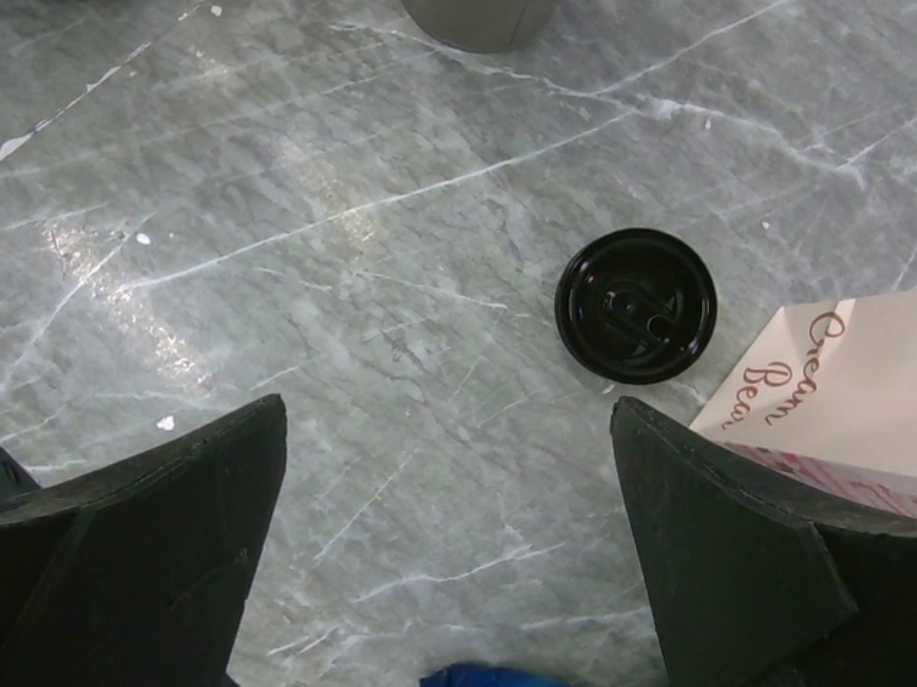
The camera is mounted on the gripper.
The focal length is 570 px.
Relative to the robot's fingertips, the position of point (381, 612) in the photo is lower.
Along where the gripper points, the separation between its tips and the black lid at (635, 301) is 15.4 centimeters.
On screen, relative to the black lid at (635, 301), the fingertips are lower.
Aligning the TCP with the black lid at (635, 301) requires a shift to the right.
